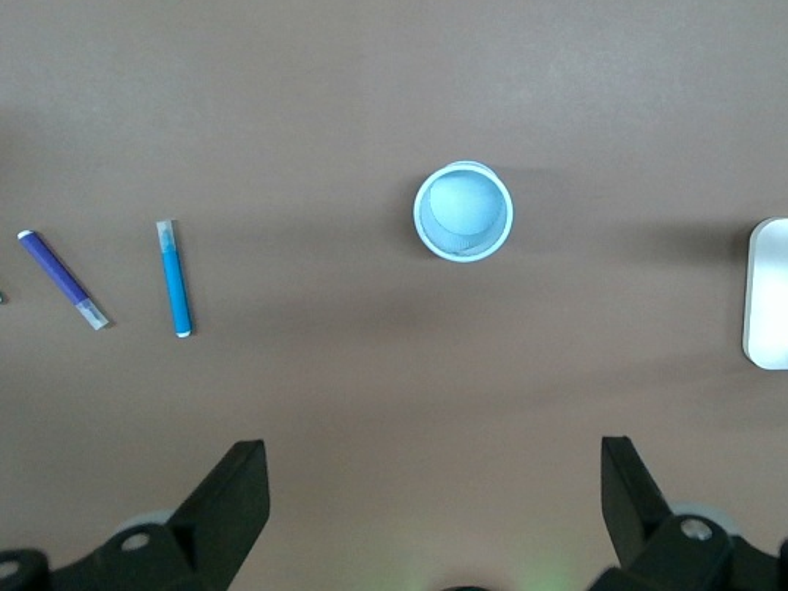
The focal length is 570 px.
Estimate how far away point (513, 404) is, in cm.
65.1
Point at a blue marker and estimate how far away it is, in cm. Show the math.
Location: (31, 239)
Opposite edges: (23, 232), (104, 326)
Apparent size = sqrt((104 - 23)^2 + (326 - 232)^2) = 124 px
Actual size: about 13.2 cm
Distance = focal length * actual size / apparent size = 570 * 13.2 / 124 = 60.7 cm
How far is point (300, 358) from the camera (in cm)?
64.6
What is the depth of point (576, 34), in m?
0.573
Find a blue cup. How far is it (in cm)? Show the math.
Location: (463, 208)
Opposite edges: (429, 247), (497, 179)
Apparent size = sqrt((497 - 429)^2 + (247 - 179)^2) = 96 px
Actual size: about 10.2 cm
Distance = focal length * actual size / apparent size = 570 * 10.2 / 96 = 60.6 cm
